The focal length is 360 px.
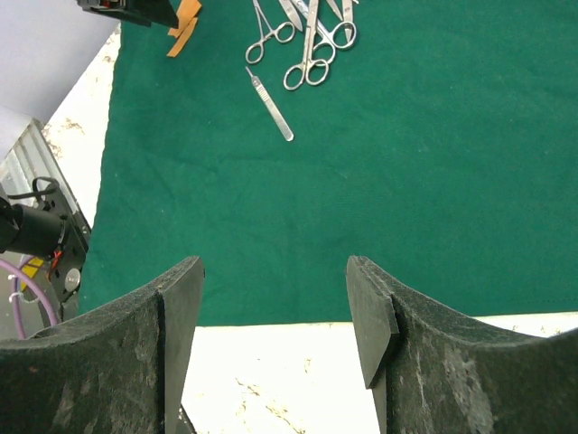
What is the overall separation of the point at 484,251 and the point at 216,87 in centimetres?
34.1

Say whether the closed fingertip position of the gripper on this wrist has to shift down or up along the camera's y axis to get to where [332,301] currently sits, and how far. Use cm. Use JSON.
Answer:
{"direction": "down", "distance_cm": 4.9}

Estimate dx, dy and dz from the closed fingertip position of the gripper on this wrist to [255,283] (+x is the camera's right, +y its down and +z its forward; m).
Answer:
(-0.026, 0.041, 0.177)

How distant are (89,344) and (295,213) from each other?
0.268 metres

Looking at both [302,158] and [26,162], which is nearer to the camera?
[302,158]

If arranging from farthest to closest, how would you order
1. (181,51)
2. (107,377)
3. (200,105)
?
1. (181,51)
2. (200,105)
3. (107,377)

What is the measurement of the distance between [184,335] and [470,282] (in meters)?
0.204

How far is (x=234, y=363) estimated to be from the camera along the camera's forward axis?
0.318m

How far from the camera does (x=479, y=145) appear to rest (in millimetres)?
269

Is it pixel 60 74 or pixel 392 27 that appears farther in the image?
pixel 60 74

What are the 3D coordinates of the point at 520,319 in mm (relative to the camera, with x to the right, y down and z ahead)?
(149, 65, 228)

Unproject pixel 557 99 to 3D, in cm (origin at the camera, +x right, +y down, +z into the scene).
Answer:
(19.1, -8.6, 25.2)

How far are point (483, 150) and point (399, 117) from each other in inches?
2.91

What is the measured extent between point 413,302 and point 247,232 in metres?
0.264

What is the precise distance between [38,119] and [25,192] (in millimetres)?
158

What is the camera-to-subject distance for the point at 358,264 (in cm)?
13.0

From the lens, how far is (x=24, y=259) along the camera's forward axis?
517 millimetres

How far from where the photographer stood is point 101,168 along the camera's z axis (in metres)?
0.487

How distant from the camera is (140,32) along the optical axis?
1.773 feet

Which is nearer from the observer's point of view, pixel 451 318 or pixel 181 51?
pixel 451 318

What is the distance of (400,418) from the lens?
8.4cm

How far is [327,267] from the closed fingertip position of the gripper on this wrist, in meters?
0.155

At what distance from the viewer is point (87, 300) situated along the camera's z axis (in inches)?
16.67

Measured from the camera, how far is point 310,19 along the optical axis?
0.379 meters

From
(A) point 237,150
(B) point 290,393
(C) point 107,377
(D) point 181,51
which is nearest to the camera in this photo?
(C) point 107,377

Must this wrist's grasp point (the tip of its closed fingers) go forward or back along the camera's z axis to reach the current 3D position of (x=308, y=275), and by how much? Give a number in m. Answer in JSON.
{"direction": "forward", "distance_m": 0.155}

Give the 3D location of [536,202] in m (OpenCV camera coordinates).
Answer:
(0.168, -0.011, 0.241)
